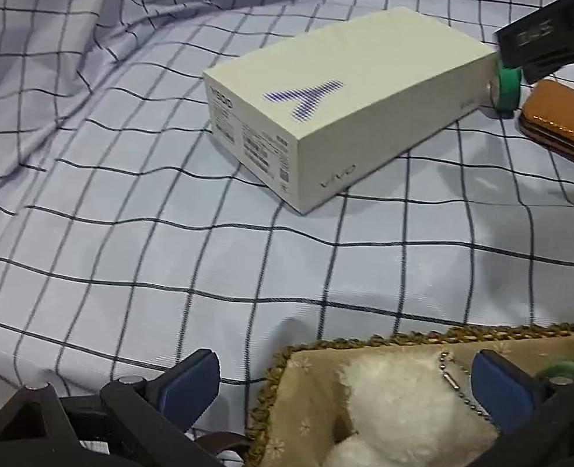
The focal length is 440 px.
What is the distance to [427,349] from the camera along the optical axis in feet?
0.549

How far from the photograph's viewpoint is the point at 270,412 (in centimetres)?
16.0

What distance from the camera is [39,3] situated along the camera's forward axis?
0.961 ft

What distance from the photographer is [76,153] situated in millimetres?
285

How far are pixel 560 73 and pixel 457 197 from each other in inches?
9.20

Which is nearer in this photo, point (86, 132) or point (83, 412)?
point (83, 412)

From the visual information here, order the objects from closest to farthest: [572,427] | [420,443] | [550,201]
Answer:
1. [572,427]
2. [420,443]
3. [550,201]

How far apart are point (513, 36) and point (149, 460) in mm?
178

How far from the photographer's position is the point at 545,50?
5.21 inches

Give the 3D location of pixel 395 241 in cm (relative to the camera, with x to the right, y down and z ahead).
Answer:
(5.4, 0.4, 21.2)

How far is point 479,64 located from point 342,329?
0.654 ft

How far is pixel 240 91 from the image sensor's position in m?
0.224

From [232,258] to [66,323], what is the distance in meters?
0.101

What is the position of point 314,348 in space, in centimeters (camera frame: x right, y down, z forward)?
(1.1, 5.0, 18.7)

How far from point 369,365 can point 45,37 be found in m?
0.366

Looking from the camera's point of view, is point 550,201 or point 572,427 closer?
point 572,427

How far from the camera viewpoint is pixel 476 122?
0.285 m

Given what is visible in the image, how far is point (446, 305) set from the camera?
190 mm

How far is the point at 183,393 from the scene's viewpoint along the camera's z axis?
11.1 cm

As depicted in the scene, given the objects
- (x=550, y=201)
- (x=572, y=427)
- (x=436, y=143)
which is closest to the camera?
(x=572, y=427)

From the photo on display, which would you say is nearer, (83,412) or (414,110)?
(83,412)

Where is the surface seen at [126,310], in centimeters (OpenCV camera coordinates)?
(-8.4, 3.8, 21.2)

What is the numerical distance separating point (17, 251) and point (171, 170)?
116 millimetres
